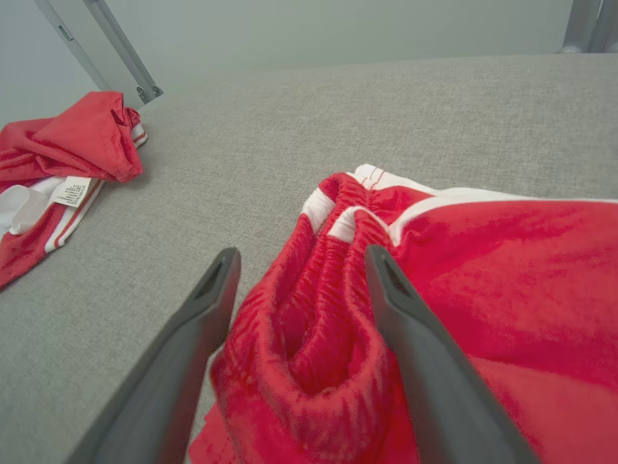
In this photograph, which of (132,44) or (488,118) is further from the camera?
(132,44)

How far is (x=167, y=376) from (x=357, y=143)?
0.652 feet

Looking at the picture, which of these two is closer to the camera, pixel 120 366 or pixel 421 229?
pixel 421 229

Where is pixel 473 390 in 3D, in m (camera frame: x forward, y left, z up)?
(0.063, -0.032, -0.031)

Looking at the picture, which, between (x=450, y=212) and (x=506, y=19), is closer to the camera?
(x=450, y=212)

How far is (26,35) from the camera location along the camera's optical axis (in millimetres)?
650

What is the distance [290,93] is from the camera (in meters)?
0.318

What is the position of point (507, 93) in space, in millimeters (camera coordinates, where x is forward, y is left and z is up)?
(225, -138, 97)

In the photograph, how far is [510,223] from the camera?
0.112m

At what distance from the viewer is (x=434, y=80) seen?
26.6 centimetres

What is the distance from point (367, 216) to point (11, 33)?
0.939 m

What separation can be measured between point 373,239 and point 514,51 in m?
0.563

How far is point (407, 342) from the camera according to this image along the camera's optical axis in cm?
7.6

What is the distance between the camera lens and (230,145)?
0.277m

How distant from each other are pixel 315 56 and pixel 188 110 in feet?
1.238

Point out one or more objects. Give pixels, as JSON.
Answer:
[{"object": "elastic waistband", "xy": [324, 290]}]

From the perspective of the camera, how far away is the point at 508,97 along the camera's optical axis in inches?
8.68

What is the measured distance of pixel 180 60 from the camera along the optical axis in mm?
796
